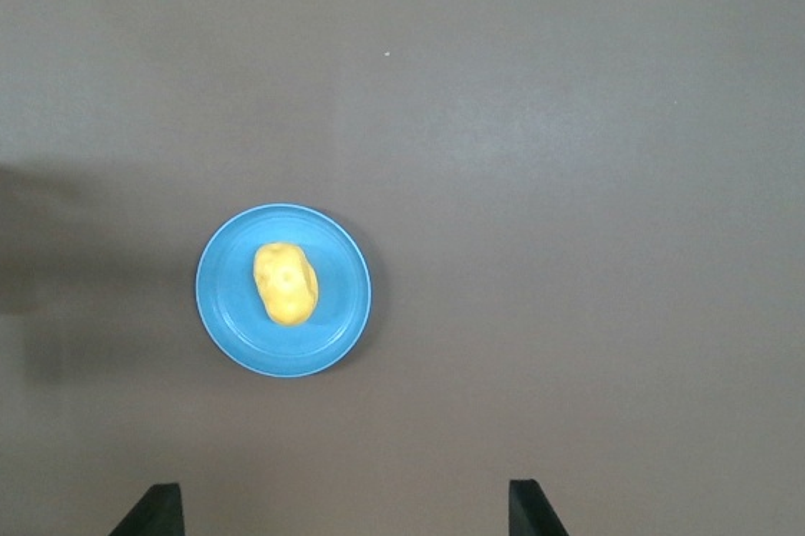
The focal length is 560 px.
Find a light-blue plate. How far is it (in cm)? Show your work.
Position in the image: (272, 350)
Edges: (196, 290), (370, 290)
Span in pixels = 370 - 196 = 174 px
True span ≈ 19.7 cm
Depth = focal length * true span / span in pixels = 560 * 19.7 / 174 = 63.4 cm
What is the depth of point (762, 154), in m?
0.598
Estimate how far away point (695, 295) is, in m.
0.627
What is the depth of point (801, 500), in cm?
66.5
